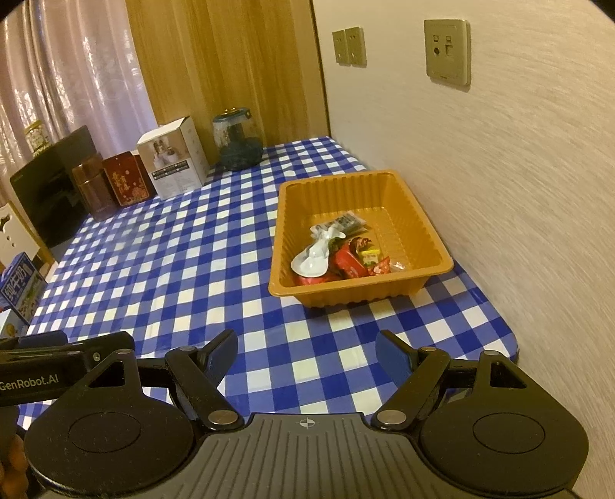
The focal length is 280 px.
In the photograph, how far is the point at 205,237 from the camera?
0.545 meters

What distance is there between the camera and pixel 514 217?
257 millimetres

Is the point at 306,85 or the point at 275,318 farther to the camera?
the point at 306,85

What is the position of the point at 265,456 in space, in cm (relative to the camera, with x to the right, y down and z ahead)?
(-0.8, 3.7, 4.6)

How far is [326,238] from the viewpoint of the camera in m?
0.428

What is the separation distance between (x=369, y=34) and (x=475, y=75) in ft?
0.934

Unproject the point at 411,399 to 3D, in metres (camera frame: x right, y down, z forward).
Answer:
(0.026, 0.034, 0.063)

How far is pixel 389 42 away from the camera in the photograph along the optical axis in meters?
0.357

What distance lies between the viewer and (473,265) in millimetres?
358

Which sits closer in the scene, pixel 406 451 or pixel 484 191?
pixel 406 451

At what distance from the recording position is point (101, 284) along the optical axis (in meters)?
0.488

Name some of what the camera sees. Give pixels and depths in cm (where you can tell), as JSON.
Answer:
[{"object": "orange plastic tray", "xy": [419, 215], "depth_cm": 38.1}, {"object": "milk carton", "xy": [19, 292]}]

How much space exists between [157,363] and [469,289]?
15.03 inches

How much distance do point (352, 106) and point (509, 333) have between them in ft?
1.945

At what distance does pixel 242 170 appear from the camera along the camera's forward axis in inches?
29.50

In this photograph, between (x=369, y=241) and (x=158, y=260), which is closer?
(x=369, y=241)

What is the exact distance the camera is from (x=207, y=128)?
749 mm

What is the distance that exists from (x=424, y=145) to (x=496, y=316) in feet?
0.893
